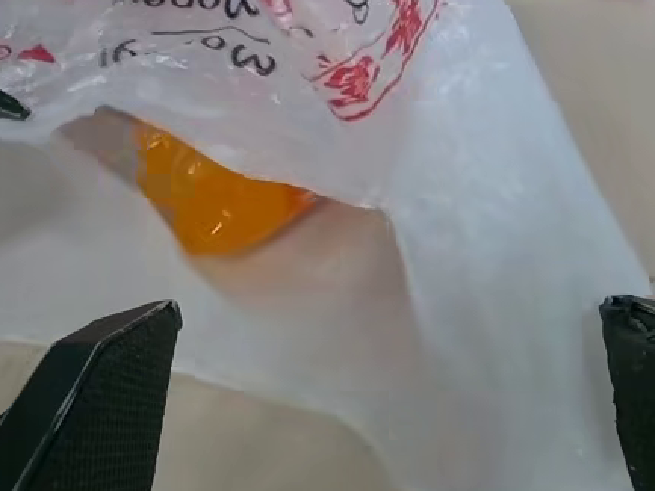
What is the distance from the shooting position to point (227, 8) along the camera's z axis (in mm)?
188

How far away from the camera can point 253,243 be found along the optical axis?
24.0 cm

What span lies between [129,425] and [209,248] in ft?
0.515

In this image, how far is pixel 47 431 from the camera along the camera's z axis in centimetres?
6.1

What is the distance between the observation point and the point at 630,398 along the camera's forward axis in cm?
8.8

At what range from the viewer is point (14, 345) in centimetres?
20.6

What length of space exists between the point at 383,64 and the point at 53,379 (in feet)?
0.493

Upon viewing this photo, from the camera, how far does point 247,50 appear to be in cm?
18.7

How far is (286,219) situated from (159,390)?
15.4 cm

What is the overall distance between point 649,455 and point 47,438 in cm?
7.7

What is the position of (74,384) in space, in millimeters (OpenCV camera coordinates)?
(-28, 16, 67)

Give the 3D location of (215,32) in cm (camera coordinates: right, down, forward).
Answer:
(-3.5, -6.6, 18.7)

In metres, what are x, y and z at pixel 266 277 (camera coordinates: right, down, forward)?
(-0.023, 0.012, 0.229)

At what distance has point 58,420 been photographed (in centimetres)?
6.2

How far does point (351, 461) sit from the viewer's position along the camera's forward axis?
17.9 cm

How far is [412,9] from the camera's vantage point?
0.195 m
